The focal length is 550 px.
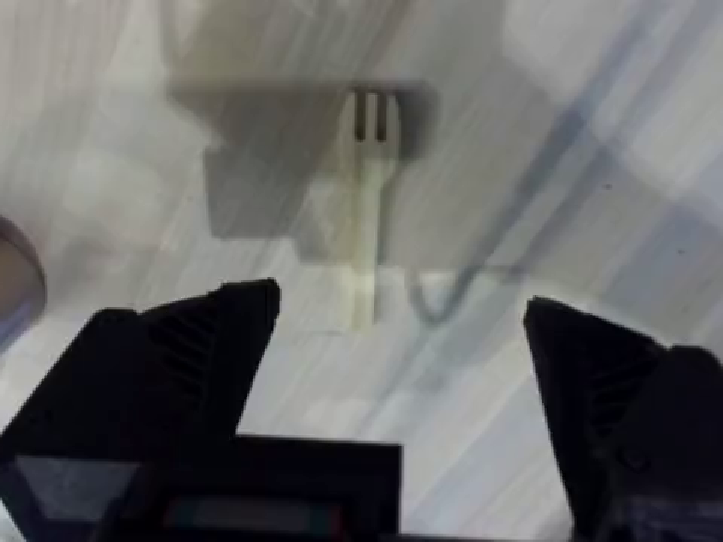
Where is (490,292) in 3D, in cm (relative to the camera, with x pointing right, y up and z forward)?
(6.3, -1.1, 26.7)

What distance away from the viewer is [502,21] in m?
0.21

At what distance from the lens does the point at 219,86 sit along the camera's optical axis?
0.22m

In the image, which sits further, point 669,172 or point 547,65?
point 669,172

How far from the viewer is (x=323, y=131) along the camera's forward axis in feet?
0.75

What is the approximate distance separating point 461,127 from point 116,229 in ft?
0.51

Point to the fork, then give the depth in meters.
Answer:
(366, 211), 0.243 meters

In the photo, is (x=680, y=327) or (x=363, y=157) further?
(x=680, y=327)

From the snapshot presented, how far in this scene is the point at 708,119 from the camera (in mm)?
228

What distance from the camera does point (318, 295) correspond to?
0.871 ft

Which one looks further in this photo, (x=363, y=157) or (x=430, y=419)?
(x=430, y=419)

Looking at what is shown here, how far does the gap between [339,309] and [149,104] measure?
0.399 feet

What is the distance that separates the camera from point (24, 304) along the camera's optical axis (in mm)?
250

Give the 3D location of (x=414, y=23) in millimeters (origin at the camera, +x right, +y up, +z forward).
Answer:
(21, 96, 211)

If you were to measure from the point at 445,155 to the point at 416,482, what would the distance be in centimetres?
19.8

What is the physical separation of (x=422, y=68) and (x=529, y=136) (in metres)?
0.05

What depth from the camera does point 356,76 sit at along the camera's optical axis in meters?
0.22

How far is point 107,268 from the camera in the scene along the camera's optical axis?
10.11 inches
